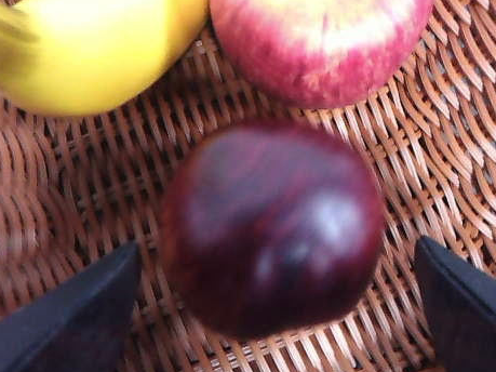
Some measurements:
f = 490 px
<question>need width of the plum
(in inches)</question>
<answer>2.3 in</answer>
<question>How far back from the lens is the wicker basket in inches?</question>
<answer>6.5 in</answer>
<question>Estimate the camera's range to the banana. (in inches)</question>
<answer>5.0 in</answer>
